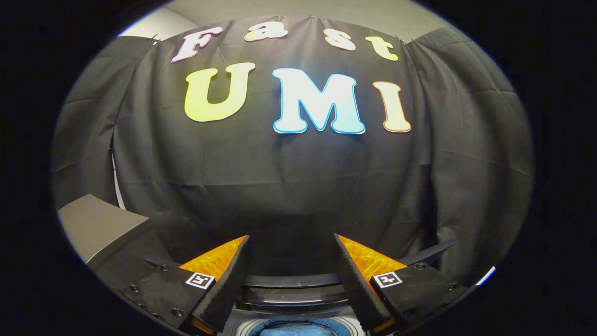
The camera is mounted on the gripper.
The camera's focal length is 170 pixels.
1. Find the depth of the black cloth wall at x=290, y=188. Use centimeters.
I'd say 57.2 cm.
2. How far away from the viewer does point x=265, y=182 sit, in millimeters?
It's roughly 567 mm from the lens.
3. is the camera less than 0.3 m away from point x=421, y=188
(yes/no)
No
